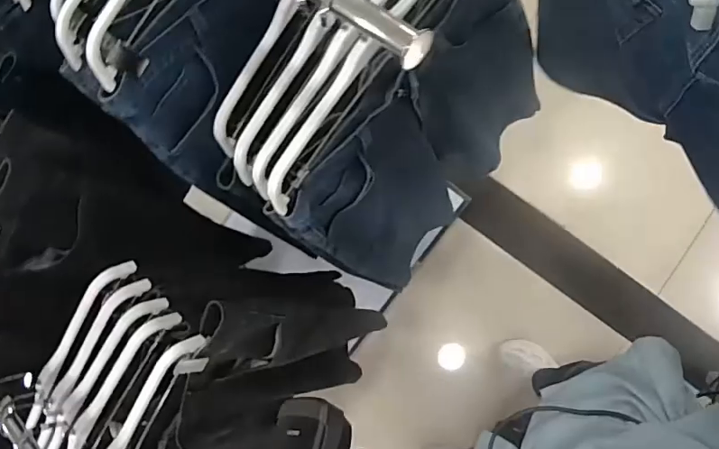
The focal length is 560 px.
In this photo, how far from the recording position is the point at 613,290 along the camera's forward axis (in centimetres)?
139.2

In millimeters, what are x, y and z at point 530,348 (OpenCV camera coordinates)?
(476, 354, 1494)

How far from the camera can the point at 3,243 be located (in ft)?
1.807

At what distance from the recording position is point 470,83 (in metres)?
0.771

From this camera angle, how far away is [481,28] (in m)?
0.672

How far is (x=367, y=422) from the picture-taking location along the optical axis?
5.567ft

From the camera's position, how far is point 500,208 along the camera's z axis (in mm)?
1555

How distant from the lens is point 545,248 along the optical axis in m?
1.485

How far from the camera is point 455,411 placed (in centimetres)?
159.9

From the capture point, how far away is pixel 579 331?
142.2 centimetres
